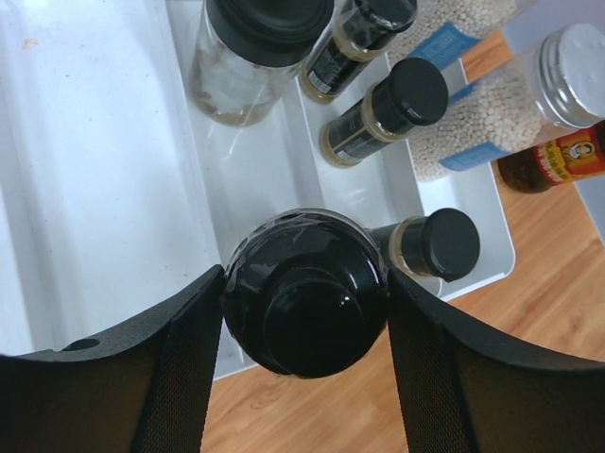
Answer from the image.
Input: From the camera, how far is the spot at pixel [29, 41]? In cm, please.
Output: 23.0 centimeters
Input: how far apart the spot at pixel [163, 296] and the spot at pixel [91, 294]
In cm, please.
Output: 4.2 centimeters
Input: Can you measure the spot at pixel [489, 125] to the spot at pixel [167, 397]? In cm, please.
Output: 24.4 centimeters
Input: The spot at pixel [163, 296] — depth? In cm, please.
Output: 24.3 centimeters
